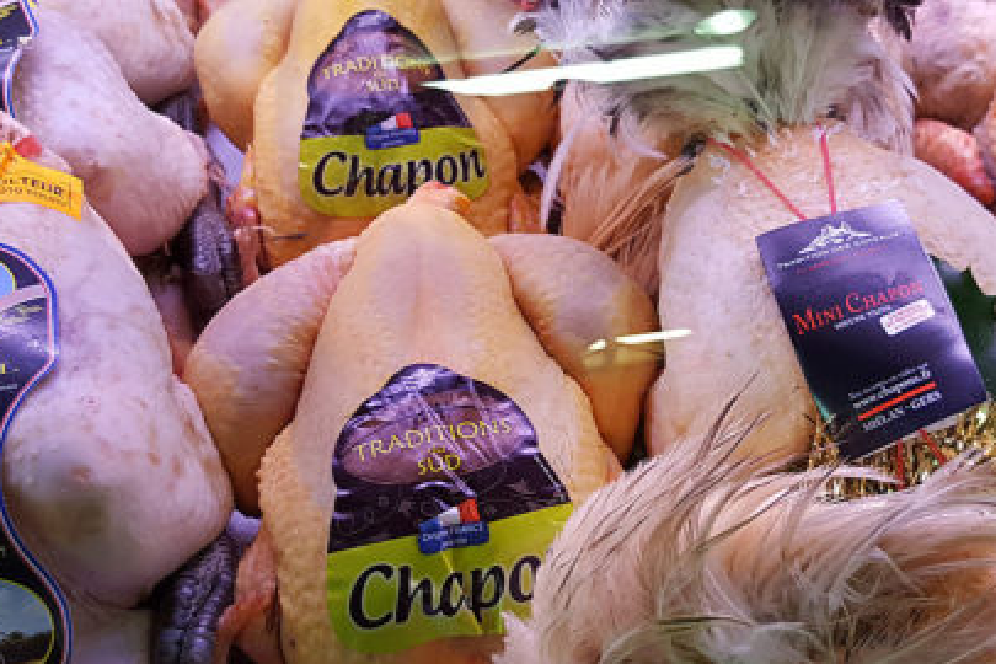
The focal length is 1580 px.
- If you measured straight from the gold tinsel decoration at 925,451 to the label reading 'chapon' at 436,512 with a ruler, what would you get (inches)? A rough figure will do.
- approximately 11 inches
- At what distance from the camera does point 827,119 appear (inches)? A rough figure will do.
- approximately 39 inches
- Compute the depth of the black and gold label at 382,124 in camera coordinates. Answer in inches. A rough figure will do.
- approximately 41 inches
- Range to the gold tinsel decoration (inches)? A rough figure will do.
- approximately 35 inches
